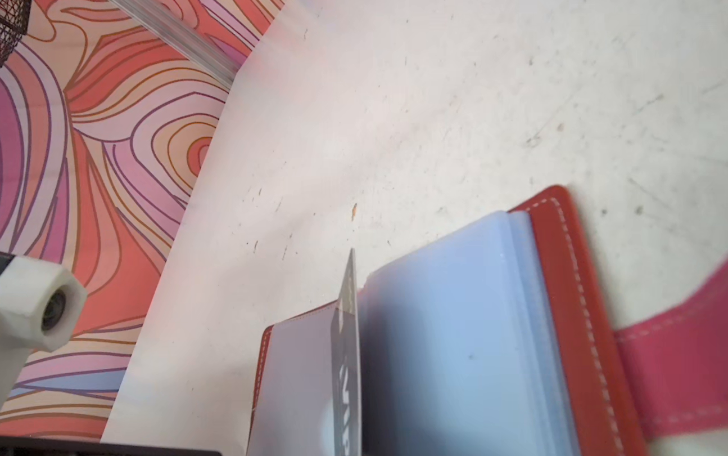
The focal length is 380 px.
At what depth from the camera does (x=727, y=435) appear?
68 mm

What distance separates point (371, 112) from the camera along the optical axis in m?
0.234

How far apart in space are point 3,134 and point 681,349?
2.376ft

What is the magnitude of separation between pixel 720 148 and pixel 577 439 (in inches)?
2.72

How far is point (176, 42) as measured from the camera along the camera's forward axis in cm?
73.1

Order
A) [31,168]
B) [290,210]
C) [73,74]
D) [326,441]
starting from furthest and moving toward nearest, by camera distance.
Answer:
[73,74], [31,168], [290,210], [326,441]

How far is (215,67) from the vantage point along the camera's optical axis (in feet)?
2.497

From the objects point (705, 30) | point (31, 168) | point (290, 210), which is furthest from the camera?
point (31, 168)

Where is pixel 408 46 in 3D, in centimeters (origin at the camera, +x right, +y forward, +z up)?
(2.6, 23.0, 9.8)

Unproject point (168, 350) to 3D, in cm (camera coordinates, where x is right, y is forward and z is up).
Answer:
(-19.4, 36.1, -11.4)

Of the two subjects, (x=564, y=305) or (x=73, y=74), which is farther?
(x=73, y=74)

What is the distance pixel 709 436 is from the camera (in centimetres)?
6.9

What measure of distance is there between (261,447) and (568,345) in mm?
130

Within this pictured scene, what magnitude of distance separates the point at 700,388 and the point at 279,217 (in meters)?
0.243

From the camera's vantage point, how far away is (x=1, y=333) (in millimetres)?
147

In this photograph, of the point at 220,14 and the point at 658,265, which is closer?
the point at 658,265

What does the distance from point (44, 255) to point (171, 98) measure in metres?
0.332

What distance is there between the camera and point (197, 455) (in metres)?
0.126

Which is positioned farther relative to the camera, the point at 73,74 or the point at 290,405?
the point at 73,74

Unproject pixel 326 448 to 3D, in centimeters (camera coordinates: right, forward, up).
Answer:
(-1.3, 12.7, -7.3)

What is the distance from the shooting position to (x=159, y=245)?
602 mm

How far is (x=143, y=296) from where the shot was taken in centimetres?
56.1

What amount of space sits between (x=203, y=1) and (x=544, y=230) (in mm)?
775
